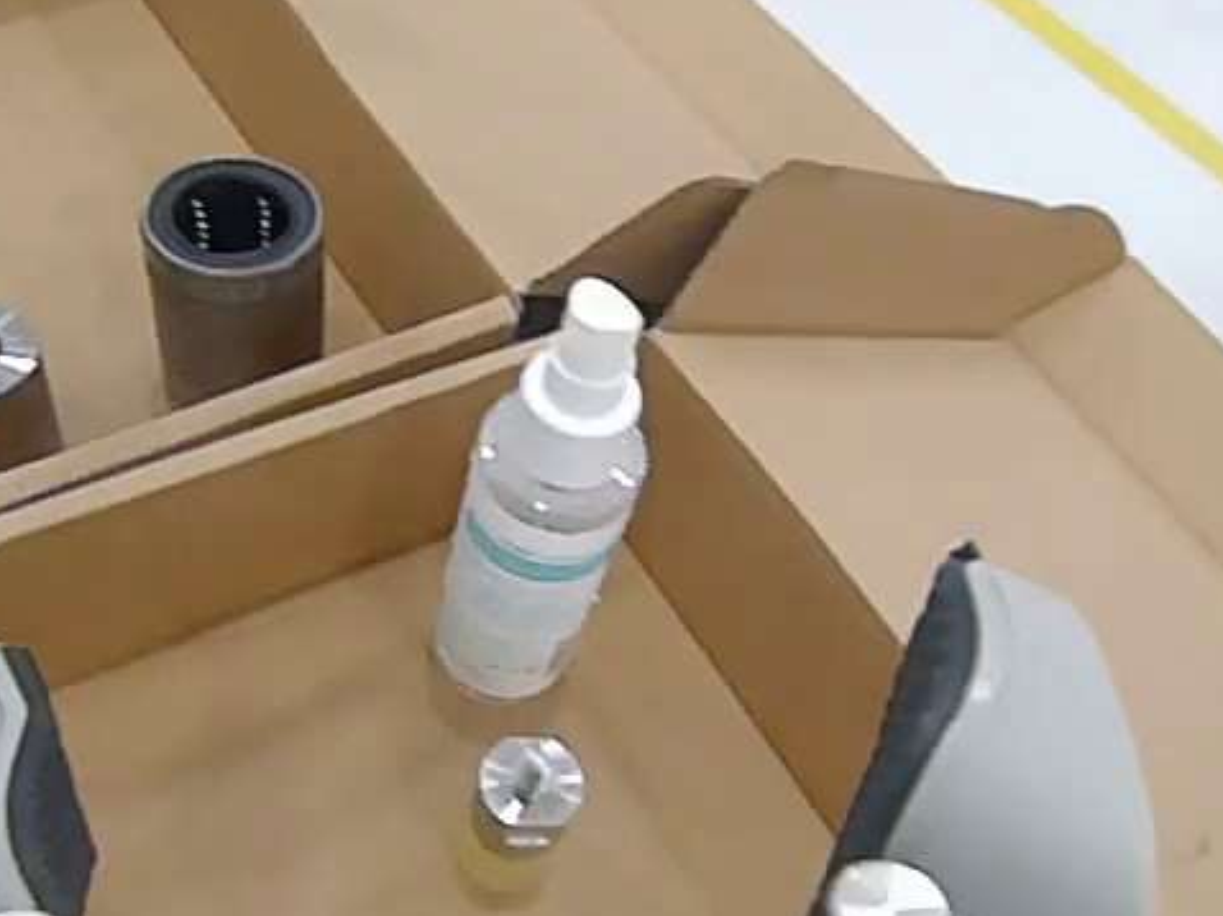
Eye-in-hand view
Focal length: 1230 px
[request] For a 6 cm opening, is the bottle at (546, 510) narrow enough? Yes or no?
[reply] Yes
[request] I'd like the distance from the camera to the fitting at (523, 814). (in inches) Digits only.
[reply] 11.4
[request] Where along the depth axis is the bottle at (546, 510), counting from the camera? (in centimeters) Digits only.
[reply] 27.7
